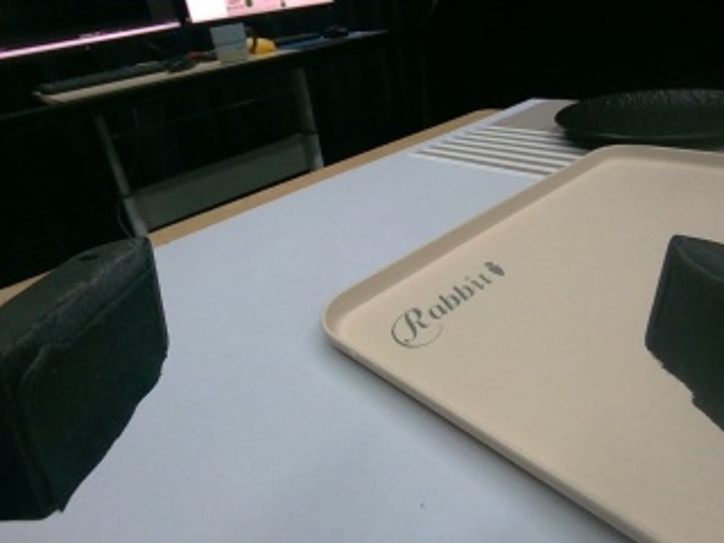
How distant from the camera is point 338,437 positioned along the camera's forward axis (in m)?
0.226

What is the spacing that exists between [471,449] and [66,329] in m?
0.180

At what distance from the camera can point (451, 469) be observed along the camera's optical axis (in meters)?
0.201

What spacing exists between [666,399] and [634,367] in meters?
0.023

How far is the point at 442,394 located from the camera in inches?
9.39

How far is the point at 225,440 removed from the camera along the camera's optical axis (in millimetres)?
236

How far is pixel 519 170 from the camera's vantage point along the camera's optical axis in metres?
0.500

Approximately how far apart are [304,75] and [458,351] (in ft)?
5.881

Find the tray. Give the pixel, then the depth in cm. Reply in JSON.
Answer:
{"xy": [593, 281], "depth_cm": 30.2}

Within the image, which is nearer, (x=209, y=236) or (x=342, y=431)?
(x=342, y=431)

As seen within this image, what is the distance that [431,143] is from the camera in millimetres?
637

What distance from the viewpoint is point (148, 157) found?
173.7 cm

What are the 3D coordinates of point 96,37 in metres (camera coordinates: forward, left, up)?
(1.522, 0.821, 0.724)

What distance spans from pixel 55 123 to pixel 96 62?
0.594m

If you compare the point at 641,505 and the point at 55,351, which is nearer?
the point at 55,351

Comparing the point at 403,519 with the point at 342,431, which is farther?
the point at 342,431

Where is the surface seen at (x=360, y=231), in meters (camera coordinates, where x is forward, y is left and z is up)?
(0.428, 0.001, 0.034)

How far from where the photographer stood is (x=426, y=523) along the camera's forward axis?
18.2cm
